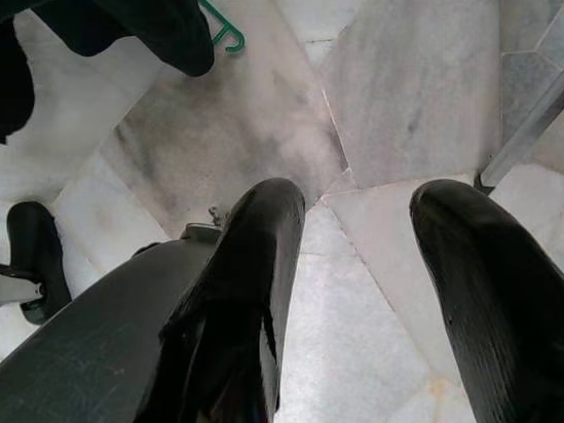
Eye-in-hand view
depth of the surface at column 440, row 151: 24.8 inches
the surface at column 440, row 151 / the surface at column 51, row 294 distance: 25.6 inches
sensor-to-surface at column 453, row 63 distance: 24.2 inches
